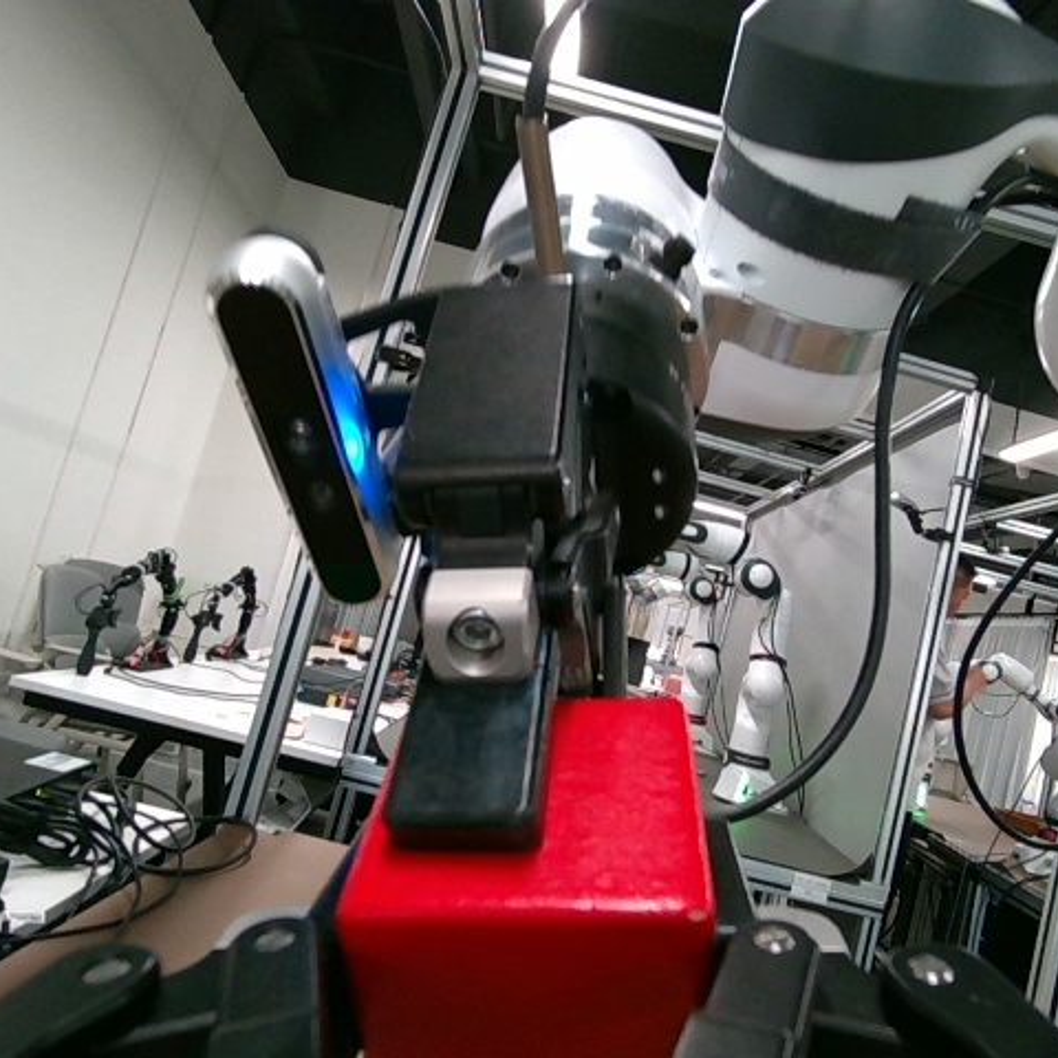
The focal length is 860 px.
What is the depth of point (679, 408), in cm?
22.9
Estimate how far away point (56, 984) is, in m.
0.10
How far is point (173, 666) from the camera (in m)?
2.33
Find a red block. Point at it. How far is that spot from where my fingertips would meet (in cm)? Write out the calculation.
Where the fingertips would meet: at (546, 861), depth ≈ 16.4 cm
Red block: at (565, 948), depth ≈ 10.9 cm
Forward = object depth - fingertip depth = 10.9 - 16.4 = -5.5 cm
Right of the fingertips ≈ 0.6 cm
Down from the fingertips ≈ -1.0 cm
Total distance = √(forward² + right² + down²) = √((-5.5)² + 0.6² + (-1.0)²) = 5.6 cm
